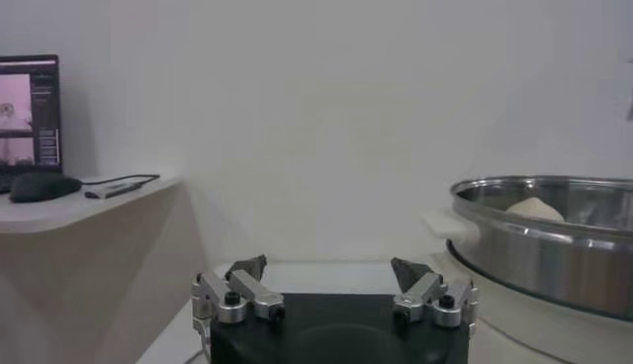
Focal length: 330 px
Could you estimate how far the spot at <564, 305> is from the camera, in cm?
27.5cm
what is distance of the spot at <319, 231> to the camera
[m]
0.725m
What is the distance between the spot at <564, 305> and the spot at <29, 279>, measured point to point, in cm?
105.2cm
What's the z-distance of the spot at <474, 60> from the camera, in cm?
65.2cm
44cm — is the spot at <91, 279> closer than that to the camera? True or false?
False
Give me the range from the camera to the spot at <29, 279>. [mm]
783mm
